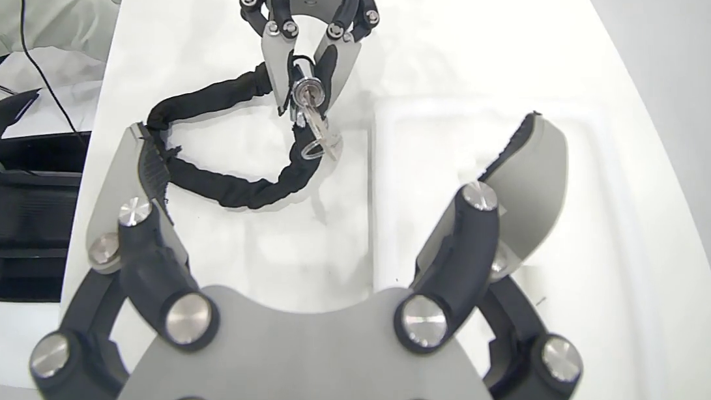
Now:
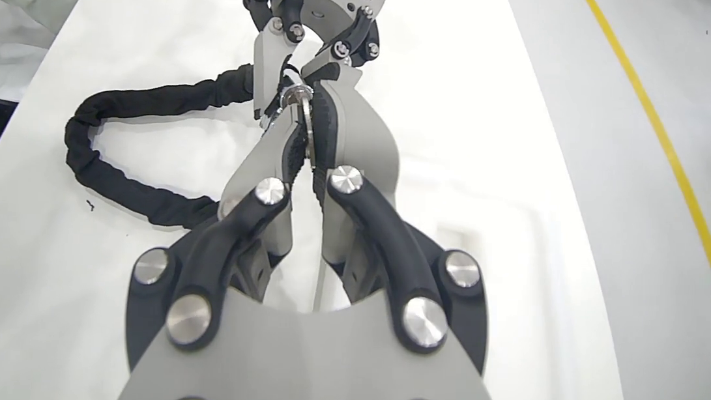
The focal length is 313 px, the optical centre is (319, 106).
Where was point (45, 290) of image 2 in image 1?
hidden
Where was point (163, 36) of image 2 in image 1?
[187, 44]
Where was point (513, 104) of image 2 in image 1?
[549, 17]
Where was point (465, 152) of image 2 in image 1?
[499, 81]
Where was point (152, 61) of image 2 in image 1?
[183, 69]
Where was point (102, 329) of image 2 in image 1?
hidden
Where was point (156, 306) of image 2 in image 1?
on the gripper
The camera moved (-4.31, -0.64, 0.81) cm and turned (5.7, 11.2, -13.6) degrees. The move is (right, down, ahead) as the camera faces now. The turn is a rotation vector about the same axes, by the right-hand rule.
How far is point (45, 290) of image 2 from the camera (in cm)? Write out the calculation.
Same point in image 1: hidden, so can't triangulate
Depth by eye ≈ 23.0 cm
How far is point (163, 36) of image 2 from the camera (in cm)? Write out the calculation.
Same point in image 1: (187, 44)
Lens distortion: small
Without the rotation = (187, 44) rotated by (-5.7, -11.2, 13.6) degrees = (129, 32)
Disparity in x = 129 - 163 = -34 px
Pixels from centre = 129 - 319 = -190 px
Depth = (focal length × move right - pixels from centre × move ahead) / disparity = (313 × (-4.31) - (-190) × 0.81) / (-34) = (-1349.03 - (-153.9)) / (-34) = -1195.13 / (-34) = 35.2 cm
